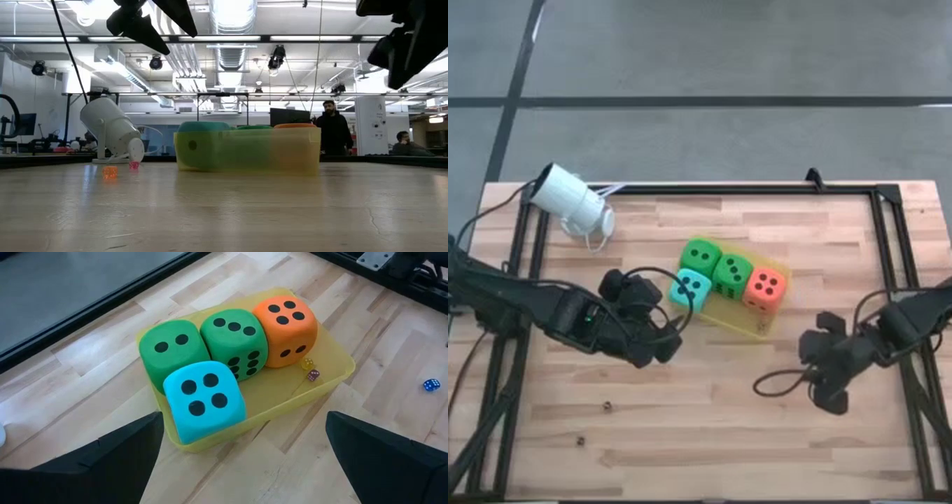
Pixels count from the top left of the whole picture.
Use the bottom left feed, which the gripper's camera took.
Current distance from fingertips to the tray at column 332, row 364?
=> 30.5 centimeters
